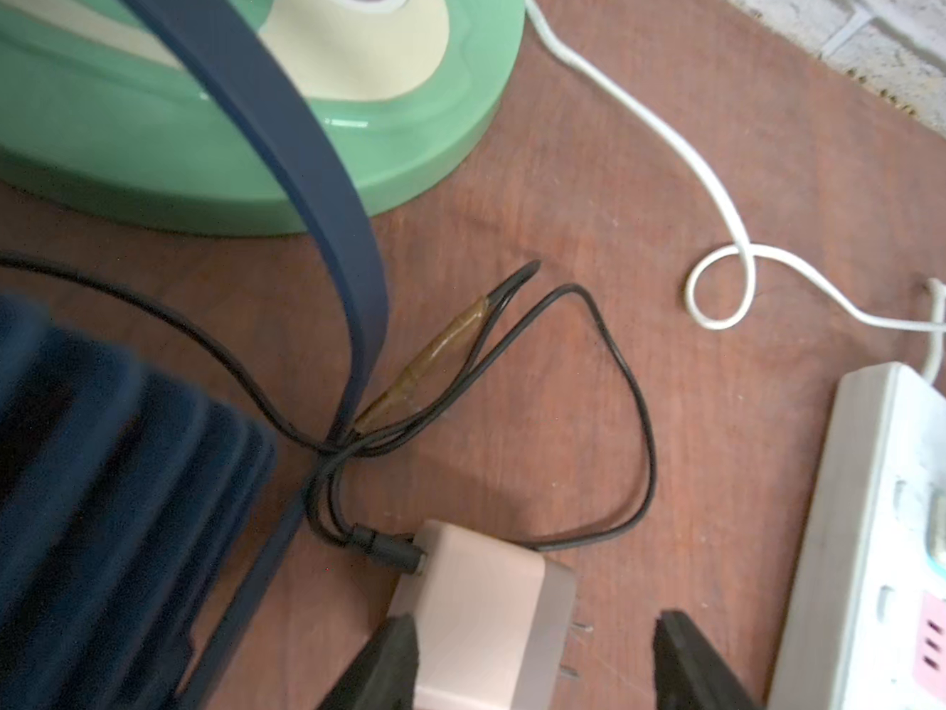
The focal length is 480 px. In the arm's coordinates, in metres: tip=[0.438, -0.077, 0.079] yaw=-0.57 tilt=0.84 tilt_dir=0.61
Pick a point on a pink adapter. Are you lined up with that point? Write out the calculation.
Pink adapter: pixel (487, 628)
Going straight down, the gripper lands at: (486, 592)
Gap right in the image ~ 0.000 m
Gap up in the image ~ -0.008 m
Image right, in the arm's axes = (cos(yaw), sin(yaw)) = (cos(-0.57), sin(-0.57)) = (0.842, -0.540)
Image up, in the arm's axes = (-sin(yaw), cos(yaw)) = (0.540, 0.842)
Move = gap right * image right + gap up * image up = 0.000 * (0.842, -0.540) + (-0.008) * (0.540, 0.842) = (-0.004, -0.007) m
Goal = tip + move = (0.438, -0.077) + (-0.004, -0.007) = (0.434, -0.084) m
Distance to move = sqrt((-0.004)**2 + (-0.007)**2) = 0.008 m
Lined up (within 0.02 m)? 0.008 < 0.02, so yes
